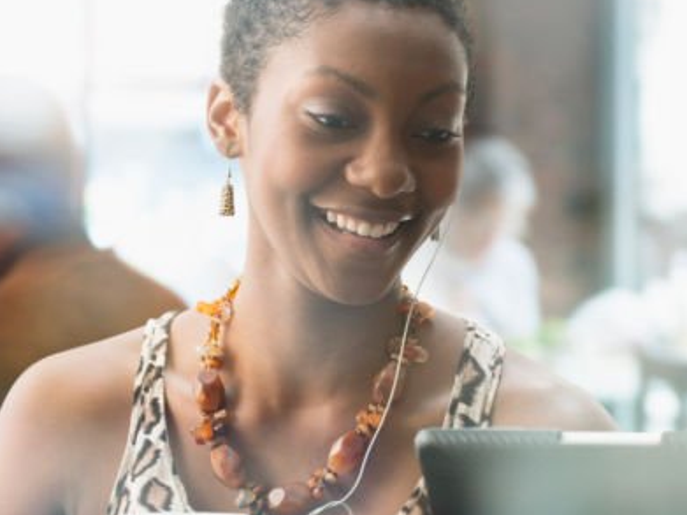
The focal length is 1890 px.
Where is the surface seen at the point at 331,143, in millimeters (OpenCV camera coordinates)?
(-10, -94, 1581)

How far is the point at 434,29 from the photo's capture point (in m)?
1.59

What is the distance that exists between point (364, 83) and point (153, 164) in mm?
1712

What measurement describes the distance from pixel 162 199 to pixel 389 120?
1.57 metres

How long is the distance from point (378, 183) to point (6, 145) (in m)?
1.09

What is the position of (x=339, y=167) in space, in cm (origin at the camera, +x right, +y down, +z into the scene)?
(0, -7, 158)

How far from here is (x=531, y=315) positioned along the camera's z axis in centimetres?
426

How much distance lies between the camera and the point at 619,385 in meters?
4.22

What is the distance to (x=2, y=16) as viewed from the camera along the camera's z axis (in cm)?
411

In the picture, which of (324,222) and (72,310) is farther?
(72,310)

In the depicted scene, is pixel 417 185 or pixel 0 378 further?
pixel 0 378

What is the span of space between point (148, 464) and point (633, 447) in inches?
22.8

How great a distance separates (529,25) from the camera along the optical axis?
4.75 m

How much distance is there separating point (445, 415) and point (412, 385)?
0.04m

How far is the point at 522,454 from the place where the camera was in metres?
1.03

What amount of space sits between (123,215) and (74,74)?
38.9 inches

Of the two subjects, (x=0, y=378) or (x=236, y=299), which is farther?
(x=0, y=378)

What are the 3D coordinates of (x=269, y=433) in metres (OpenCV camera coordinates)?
(-0.06, 0.14, 1.54)

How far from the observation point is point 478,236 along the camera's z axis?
4114mm

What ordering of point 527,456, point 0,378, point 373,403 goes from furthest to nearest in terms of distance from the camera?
point 0,378 → point 373,403 → point 527,456

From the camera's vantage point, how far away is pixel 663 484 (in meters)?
1.00

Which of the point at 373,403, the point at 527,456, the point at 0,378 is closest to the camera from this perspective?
the point at 527,456

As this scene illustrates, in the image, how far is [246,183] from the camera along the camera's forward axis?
5.41 ft
